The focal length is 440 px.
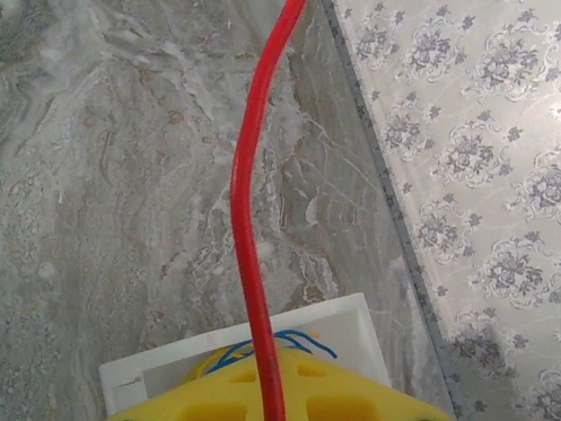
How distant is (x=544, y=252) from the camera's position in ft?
1.235

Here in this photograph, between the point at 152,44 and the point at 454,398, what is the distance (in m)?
0.465

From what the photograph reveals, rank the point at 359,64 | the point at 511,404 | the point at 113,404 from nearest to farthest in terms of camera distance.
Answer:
the point at 113,404, the point at 511,404, the point at 359,64

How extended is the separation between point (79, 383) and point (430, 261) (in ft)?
1.155

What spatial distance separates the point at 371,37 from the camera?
1.686 ft

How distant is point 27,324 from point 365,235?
0.311 m

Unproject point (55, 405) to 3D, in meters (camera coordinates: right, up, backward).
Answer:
(-0.143, -0.125, -0.277)

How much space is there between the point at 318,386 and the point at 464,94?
41.4cm

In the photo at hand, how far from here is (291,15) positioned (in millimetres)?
63

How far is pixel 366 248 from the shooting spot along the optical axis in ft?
1.485

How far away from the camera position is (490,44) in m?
0.399

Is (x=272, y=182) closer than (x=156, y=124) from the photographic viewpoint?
No

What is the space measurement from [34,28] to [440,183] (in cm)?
39.9

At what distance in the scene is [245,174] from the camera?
0.060 meters

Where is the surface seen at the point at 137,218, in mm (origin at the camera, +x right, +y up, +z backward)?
(-112, -6, -343)

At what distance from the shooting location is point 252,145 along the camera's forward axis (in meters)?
0.061

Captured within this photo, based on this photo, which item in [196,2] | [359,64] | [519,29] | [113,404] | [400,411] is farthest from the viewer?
[359,64]

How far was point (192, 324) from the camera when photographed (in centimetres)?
33.8

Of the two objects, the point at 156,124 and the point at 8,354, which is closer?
the point at 8,354

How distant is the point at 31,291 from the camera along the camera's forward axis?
290 mm

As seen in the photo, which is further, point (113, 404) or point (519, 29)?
point (519, 29)

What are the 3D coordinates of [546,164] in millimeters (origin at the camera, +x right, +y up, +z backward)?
(222, 39, -368)

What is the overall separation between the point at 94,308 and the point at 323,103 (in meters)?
0.318
